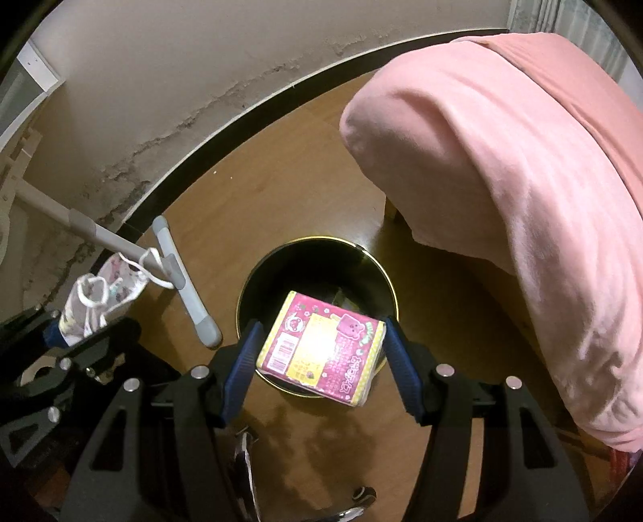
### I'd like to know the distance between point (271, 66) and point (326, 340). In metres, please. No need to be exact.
The distance separating point (271, 66) and point (326, 340) is roughly 0.89 metres.

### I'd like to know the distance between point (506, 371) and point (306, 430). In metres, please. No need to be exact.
The distance separating point (506, 371) and point (306, 430) is roughly 0.53 metres.

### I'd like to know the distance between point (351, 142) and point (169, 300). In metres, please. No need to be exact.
The distance separating point (351, 142) and point (169, 300) is roughly 0.70 metres.

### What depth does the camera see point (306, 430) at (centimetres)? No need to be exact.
The camera sees point (306, 430) at a depth of 51 centimetres.

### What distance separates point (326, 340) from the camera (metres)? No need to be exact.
Point (326, 340) appears at a camera distance of 0.11 metres.

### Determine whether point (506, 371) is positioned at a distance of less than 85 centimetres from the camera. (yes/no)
Yes.

